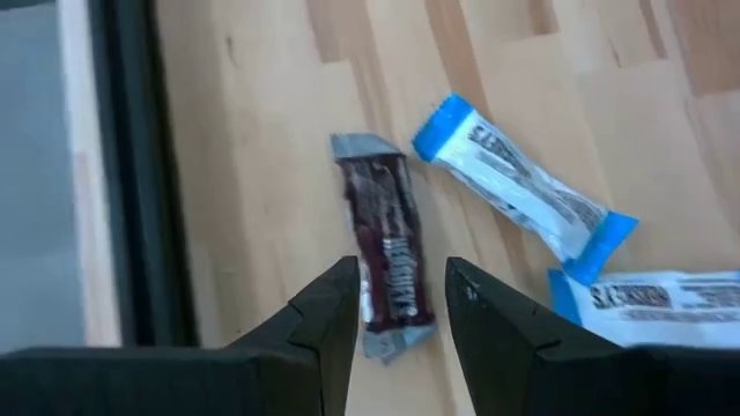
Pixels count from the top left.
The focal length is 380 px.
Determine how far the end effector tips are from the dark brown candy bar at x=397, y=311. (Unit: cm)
3.7
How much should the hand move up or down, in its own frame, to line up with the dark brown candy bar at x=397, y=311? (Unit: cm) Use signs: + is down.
2.9
